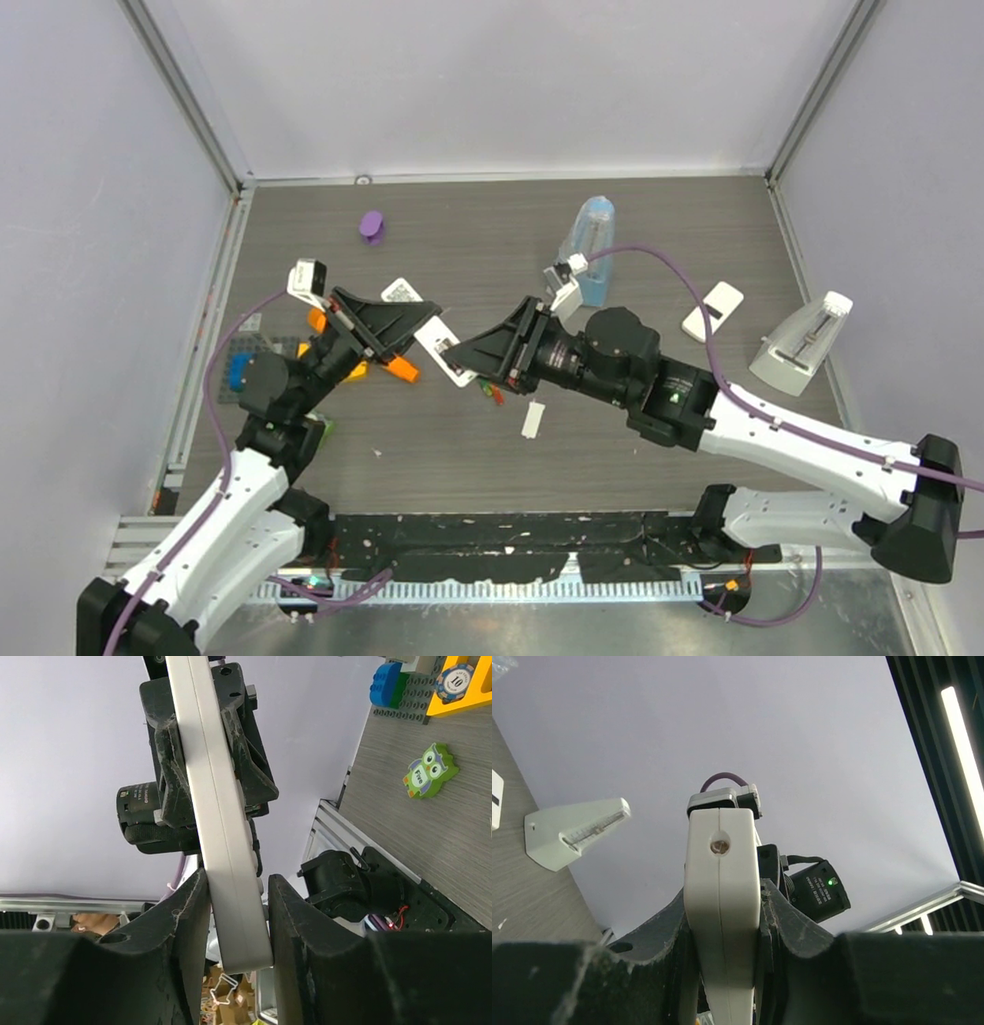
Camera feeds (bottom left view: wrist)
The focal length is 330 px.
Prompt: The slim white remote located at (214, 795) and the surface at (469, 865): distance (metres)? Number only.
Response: 0.38

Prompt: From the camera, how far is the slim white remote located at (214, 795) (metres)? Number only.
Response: 0.13

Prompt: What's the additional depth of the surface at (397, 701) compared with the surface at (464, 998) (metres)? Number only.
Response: 0.48

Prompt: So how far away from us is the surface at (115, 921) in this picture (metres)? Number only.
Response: 0.77

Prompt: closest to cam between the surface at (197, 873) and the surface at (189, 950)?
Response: surface at (189, 950)

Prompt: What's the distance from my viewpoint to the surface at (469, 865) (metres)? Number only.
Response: 0.39

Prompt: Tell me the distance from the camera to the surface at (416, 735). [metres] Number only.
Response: 0.49

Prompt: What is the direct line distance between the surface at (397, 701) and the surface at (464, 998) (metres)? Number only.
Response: 0.58

